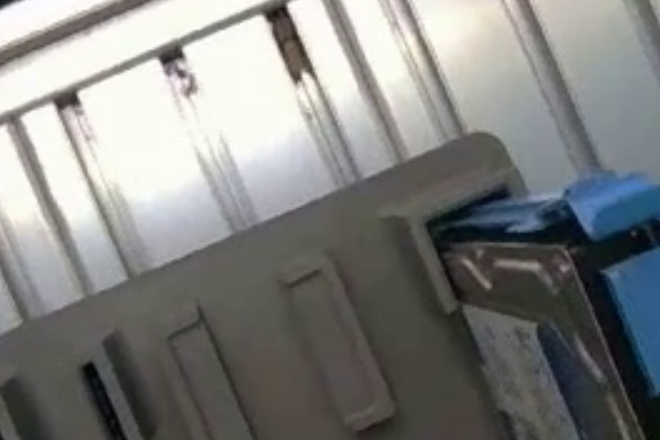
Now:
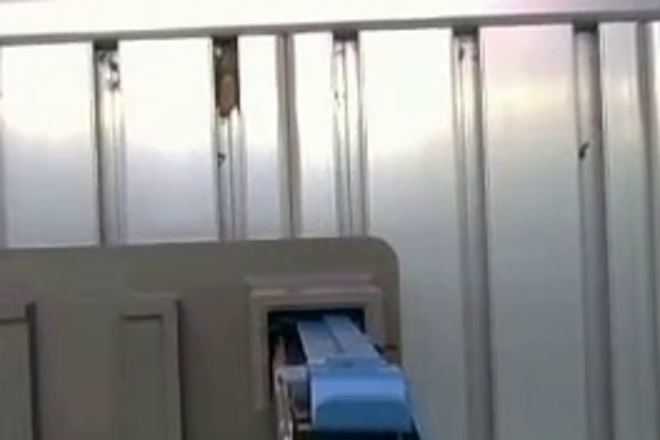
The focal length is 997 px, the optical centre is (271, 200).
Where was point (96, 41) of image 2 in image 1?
[161, 55]
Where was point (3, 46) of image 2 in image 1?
[80, 90]
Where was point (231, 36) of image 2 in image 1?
[279, 6]
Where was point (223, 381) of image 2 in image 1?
[394, 309]
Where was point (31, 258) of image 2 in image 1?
[179, 269]
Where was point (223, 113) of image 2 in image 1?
[296, 77]
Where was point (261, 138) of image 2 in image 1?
[340, 86]
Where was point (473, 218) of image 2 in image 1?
[551, 85]
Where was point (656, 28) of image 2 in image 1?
out of view
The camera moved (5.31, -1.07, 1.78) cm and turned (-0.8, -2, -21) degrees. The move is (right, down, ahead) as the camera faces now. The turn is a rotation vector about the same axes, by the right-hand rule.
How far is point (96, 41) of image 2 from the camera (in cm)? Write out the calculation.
Match in image 1: (161, 55)
Lens distortion: small
With the camera's turn undone = (161, 55) rotated by (0.8, 2, 21) degrees = (257, 18)
Disparity in x = 257 - 96 = 161 px
Pixels from centre = 257 - 271 = -14 px
Depth = (focal length · move right - pixels from centre · move ahead) / disparity = (997 · 5.31 - (-14) · 1.78) / 161 = (5294.07 - (-24.92)) / 161 = 5318.99 / 161 = 33.0 cm
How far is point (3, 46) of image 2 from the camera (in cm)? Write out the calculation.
Match in image 1: (80, 90)
Lens distortion: small
With the camera's turn undone = (80, 90) rotated by (0.8, 2, 21) degrees = (169, 22)
Disparity in x = 169 - 3 = 166 px
Pixels from centre = 169 - 271 = -102 px
Depth = (focal length · move right - pixels from centre · move ahead) / disparity = (997 · 5.31 - (-102) · 1.78) / 166 = (5294.07 - (-181.56)) / 166 = 5475.63 / 166 = 33.0 cm
